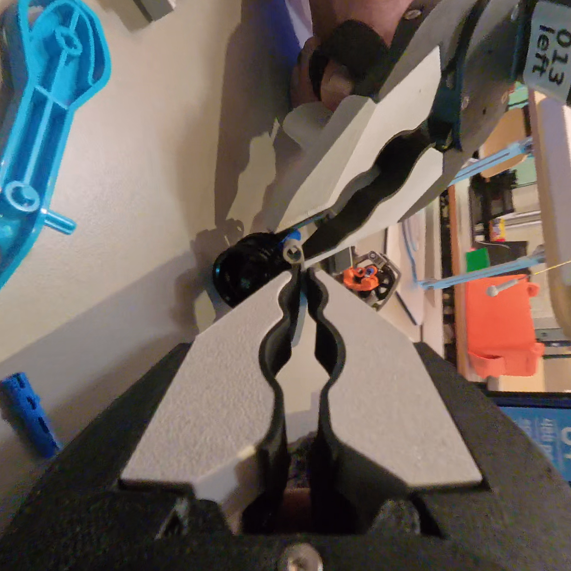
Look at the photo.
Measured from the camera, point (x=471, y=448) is 6.6 centimetres away.
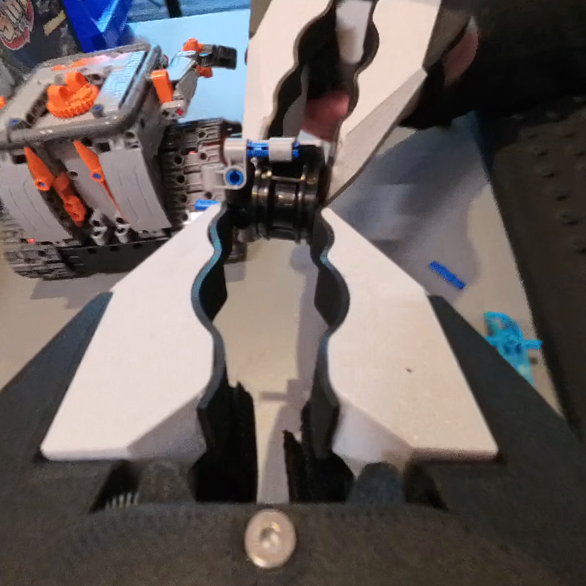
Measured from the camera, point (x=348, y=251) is 10.7 centimetres away.
